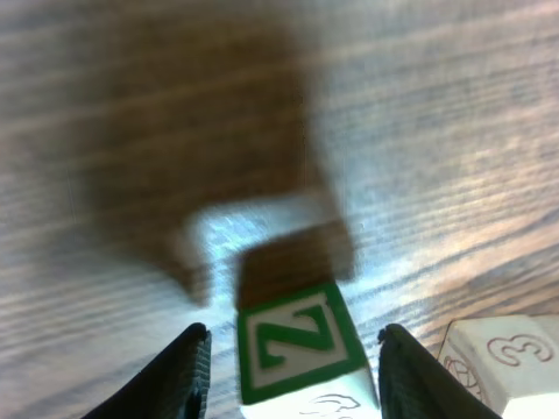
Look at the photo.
Measured from the camera, the point at (278, 40) is 7.6 cm away.
From the viewpoint of this photo, the point at (250, 340) is 9.8 cm away.
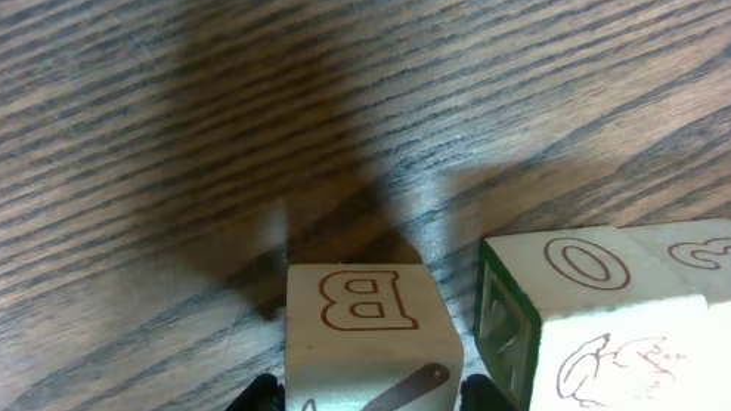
Measured from the camera, the point at (324, 325) is 8.3 cm away.
From the viewpoint of this photo, the point at (492, 371) is 10.1 cm away.
